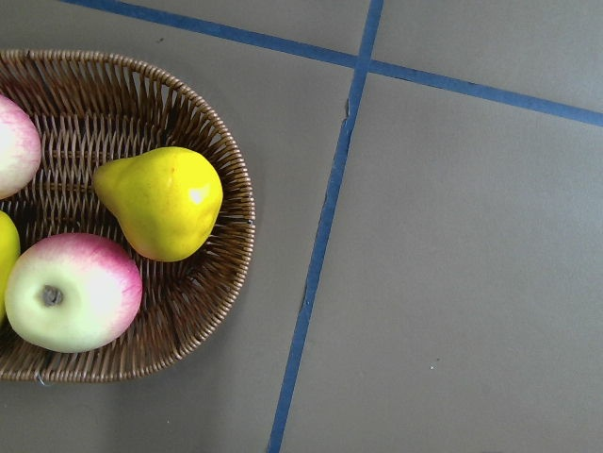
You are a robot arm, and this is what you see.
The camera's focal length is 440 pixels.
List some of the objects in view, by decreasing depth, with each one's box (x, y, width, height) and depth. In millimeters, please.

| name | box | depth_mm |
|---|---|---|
| brown wicker basket | [0, 50, 254, 332] | 330 |
| yellow pear | [0, 210, 20, 114] | 301 |
| pink and white apple | [0, 95, 41, 104] | 297 |
| pink and white apple | [5, 233, 137, 120] | 270 |
| yellow pear | [92, 146, 131, 116] | 267 |

